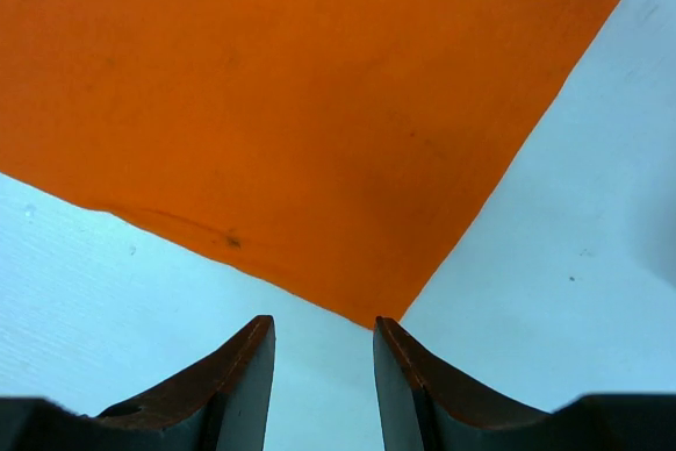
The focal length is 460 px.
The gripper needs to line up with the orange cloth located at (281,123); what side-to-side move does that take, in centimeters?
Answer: Left by 2.1 centimeters
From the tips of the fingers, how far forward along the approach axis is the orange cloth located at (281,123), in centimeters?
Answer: 11.5 centimeters
